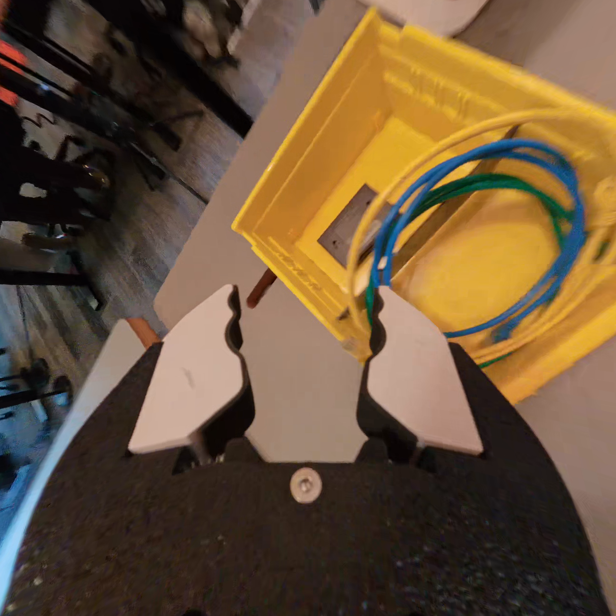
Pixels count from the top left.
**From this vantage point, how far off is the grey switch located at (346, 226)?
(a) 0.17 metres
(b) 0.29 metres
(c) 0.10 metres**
(b)

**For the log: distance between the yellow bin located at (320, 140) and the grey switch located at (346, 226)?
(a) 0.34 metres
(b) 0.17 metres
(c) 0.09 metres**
(c)

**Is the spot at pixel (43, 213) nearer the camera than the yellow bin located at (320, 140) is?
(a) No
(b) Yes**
(a)

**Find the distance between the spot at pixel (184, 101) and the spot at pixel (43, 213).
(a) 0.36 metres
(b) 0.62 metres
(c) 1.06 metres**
(c)

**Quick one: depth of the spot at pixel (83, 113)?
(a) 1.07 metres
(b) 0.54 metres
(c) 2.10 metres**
(a)

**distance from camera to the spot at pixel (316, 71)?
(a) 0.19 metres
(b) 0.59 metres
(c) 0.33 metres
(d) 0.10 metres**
(c)

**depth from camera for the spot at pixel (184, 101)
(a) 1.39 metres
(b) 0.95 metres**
(a)

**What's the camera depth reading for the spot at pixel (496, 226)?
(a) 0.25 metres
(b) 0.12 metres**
(a)

